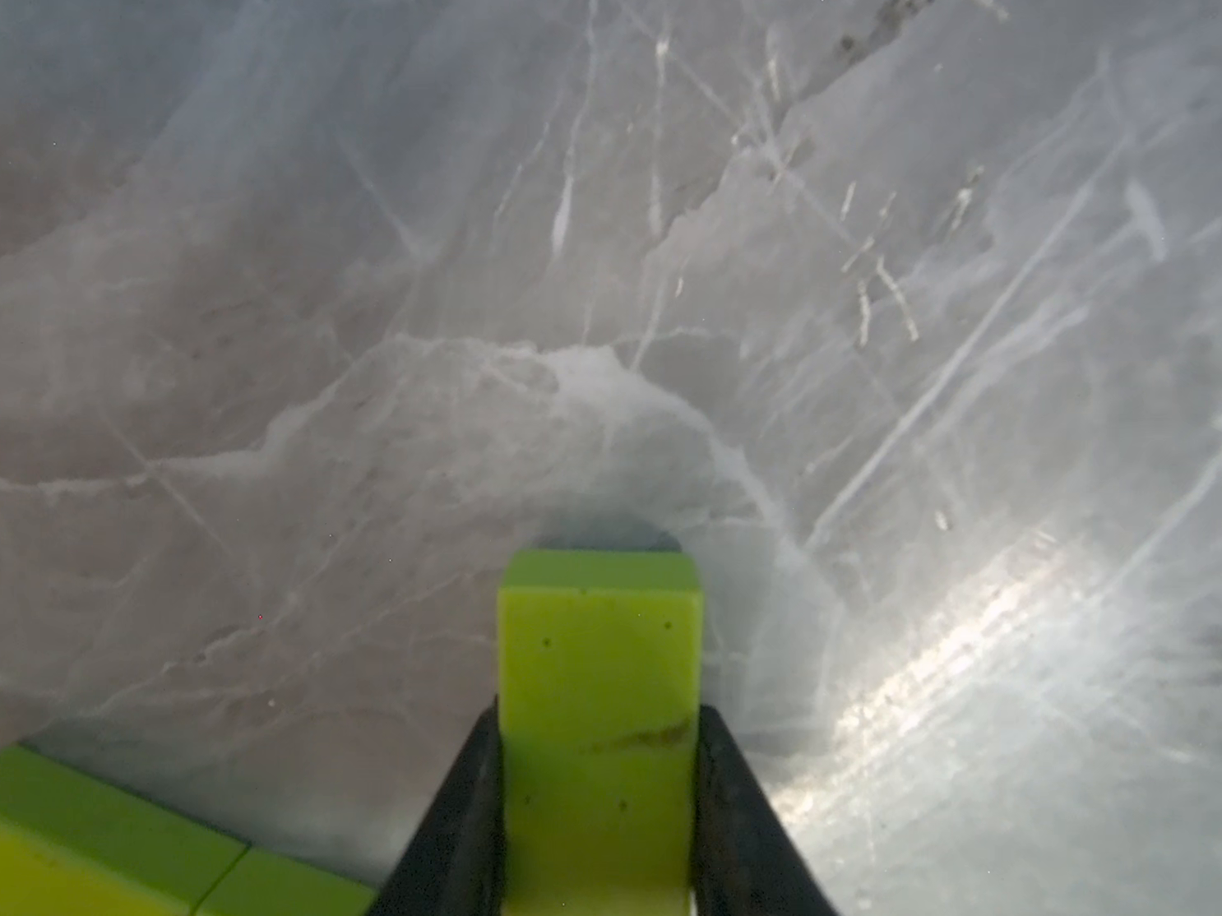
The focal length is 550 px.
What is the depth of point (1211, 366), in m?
0.08
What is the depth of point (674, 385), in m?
0.09
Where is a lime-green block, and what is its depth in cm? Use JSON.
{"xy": [599, 616], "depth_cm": 8.0}
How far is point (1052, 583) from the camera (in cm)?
8.4
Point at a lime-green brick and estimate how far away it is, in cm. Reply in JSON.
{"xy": [270, 890], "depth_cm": 10.4}
